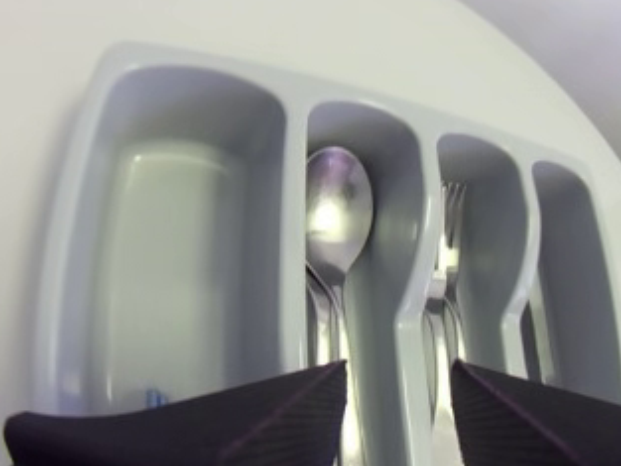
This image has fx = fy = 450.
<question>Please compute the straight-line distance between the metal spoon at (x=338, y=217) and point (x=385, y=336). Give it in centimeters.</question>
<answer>6.0 centimeters</answer>
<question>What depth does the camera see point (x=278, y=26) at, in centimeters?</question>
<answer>28.2 centimeters</answer>
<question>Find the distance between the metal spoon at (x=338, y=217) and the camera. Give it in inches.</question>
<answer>8.4 inches</answer>
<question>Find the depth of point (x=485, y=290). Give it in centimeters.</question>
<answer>23.2 centimeters</answer>
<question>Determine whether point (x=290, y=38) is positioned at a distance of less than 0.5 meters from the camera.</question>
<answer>yes</answer>
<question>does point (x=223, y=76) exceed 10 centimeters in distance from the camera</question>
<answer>yes</answer>
